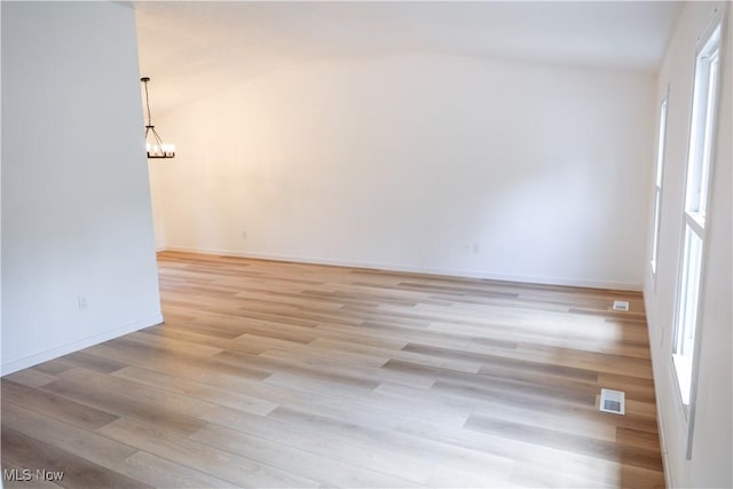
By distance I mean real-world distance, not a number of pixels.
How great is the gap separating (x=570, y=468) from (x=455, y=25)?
332cm

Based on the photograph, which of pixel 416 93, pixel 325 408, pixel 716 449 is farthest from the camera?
pixel 416 93

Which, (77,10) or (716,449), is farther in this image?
(77,10)

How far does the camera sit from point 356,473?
7.50 feet

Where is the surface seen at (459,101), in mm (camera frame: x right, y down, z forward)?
(1110, -1703, 5891)

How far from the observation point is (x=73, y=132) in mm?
3729

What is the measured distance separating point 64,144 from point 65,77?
493 millimetres

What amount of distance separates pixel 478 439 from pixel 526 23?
284 cm

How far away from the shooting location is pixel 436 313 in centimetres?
469

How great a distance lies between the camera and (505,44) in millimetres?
4523

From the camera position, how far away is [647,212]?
5.23 meters

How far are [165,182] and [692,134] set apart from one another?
25.8ft

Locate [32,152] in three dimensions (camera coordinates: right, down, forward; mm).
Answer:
(-2348, -644, 3482)

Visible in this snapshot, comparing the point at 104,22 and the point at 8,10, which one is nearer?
the point at 8,10

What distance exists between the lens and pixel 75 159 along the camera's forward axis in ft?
12.3

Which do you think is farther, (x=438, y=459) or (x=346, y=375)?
(x=346, y=375)

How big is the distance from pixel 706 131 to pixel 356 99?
193 inches

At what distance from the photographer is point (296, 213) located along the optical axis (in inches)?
285

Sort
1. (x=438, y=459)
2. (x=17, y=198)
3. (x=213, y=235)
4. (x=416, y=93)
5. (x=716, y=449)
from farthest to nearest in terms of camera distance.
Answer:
1. (x=213, y=235)
2. (x=416, y=93)
3. (x=17, y=198)
4. (x=438, y=459)
5. (x=716, y=449)

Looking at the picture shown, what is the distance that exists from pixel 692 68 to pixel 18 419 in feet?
12.8

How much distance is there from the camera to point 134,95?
4.16 meters

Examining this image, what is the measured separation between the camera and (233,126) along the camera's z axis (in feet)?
24.3

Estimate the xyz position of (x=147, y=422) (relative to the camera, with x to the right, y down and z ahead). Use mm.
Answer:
(-1231, 996, 2779)
